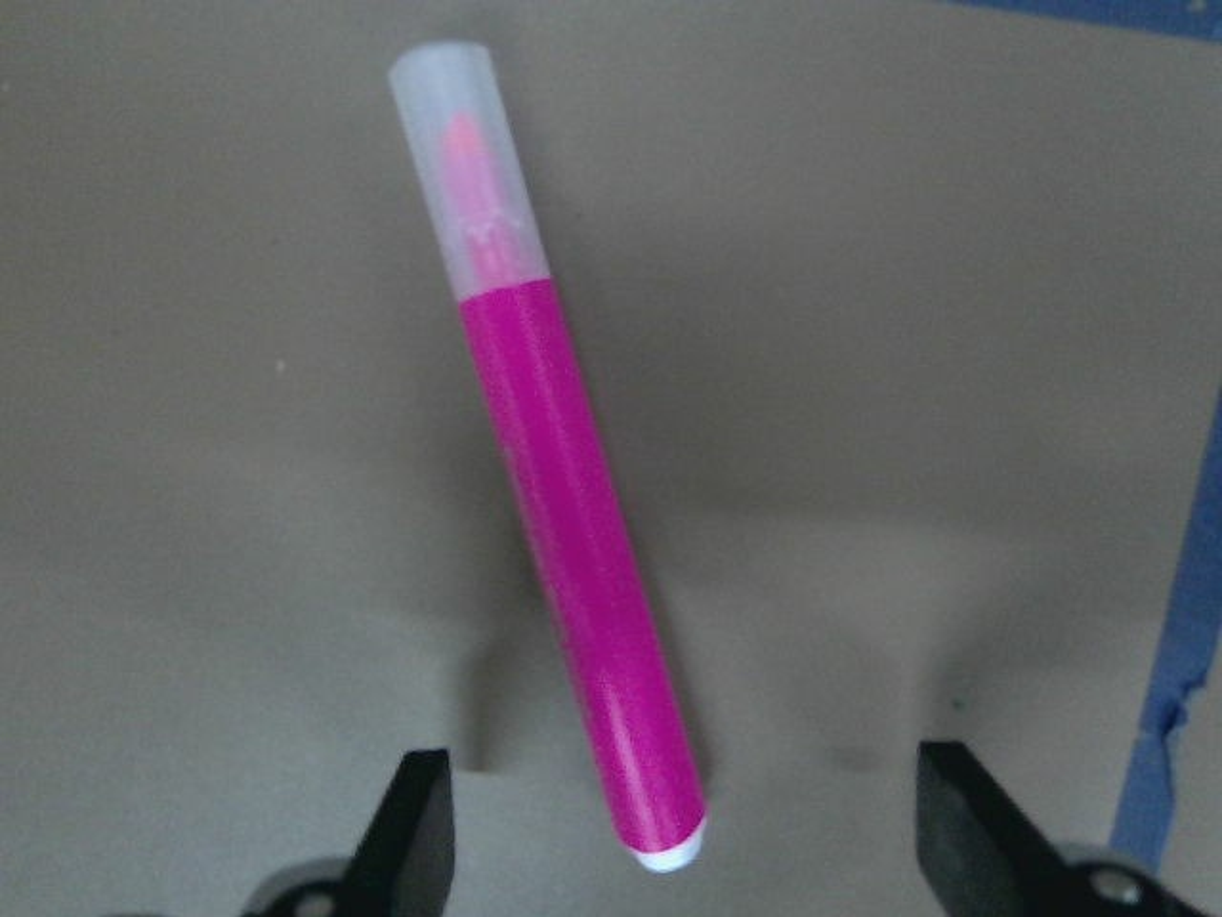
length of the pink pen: 0.14 m.
